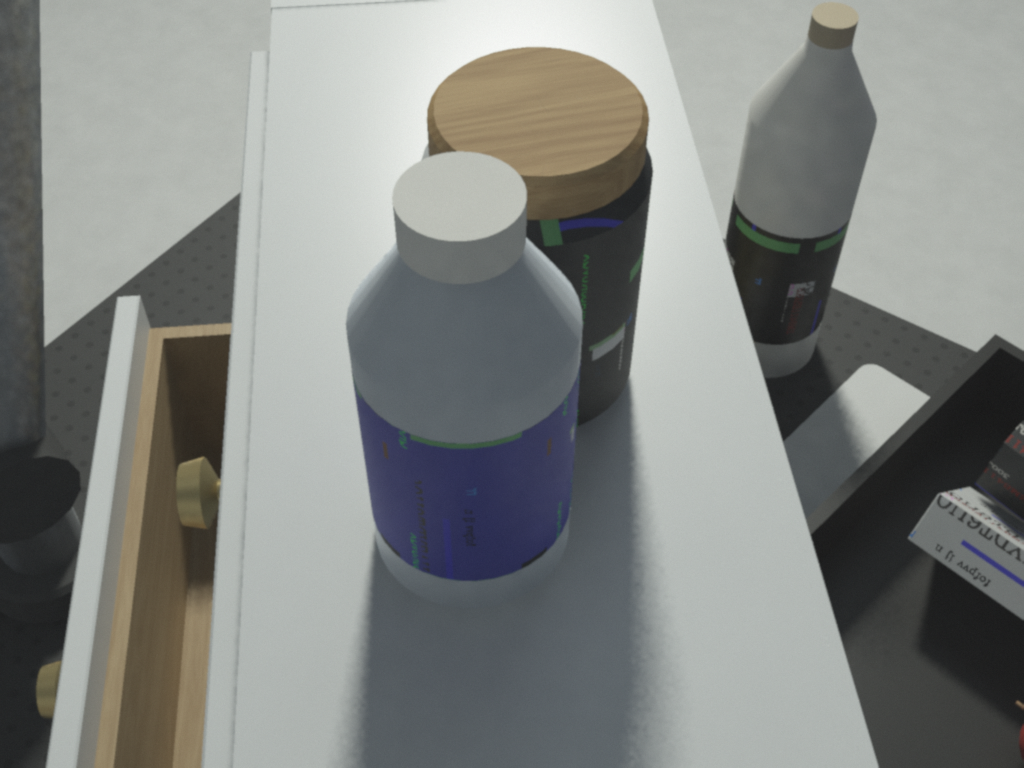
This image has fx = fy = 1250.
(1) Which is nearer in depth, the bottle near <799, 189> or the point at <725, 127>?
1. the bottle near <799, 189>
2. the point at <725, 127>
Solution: 1
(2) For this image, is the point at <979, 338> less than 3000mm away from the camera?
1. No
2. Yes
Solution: 2
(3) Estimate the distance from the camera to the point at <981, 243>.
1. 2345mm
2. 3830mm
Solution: 1
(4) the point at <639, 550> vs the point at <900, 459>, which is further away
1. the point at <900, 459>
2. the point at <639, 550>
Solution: 1
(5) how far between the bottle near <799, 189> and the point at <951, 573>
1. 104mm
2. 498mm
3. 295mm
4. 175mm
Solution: 3
